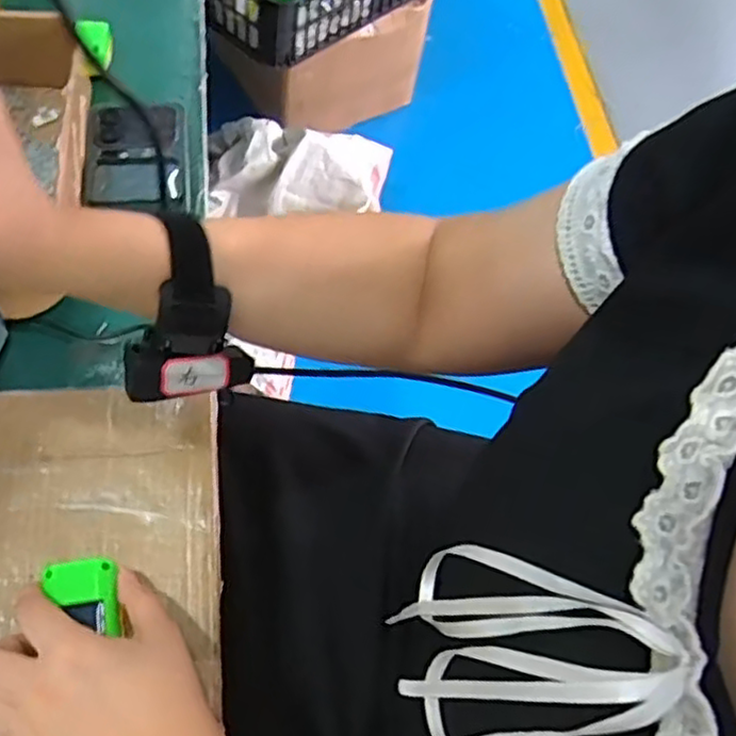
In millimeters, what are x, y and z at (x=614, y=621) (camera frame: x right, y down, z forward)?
(71, 75, 224)

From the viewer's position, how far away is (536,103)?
1729 mm

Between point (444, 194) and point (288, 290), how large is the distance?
4.473ft

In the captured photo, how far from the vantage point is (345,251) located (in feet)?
1.245

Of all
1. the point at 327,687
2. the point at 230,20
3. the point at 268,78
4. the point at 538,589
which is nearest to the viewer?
the point at 538,589

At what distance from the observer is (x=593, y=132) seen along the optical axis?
175.6cm

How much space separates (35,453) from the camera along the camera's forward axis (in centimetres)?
44.0

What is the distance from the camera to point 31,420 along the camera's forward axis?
0.449 metres

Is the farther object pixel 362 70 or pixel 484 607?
pixel 362 70

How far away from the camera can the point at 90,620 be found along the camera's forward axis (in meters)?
0.376

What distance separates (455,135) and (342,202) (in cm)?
46.4

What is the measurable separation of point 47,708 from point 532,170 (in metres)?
1.605

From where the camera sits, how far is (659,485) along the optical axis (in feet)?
0.746

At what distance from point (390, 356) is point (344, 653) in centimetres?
22.7

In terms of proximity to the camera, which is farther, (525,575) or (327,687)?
(327,687)

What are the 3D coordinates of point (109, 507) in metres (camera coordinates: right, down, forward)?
(-0.163, 0.087, 0.435)

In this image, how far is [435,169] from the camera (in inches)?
65.21

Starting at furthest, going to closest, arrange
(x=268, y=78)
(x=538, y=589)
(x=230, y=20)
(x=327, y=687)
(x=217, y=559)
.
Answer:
(x=268, y=78), (x=230, y=20), (x=327, y=687), (x=217, y=559), (x=538, y=589)

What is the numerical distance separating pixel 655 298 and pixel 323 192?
109.5 cm

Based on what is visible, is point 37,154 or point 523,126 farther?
point 523,126

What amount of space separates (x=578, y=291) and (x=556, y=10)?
181.5 centimetres

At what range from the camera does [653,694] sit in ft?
0.673

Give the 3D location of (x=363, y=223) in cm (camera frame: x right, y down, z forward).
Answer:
(-0.4, -7.7, 38.9)
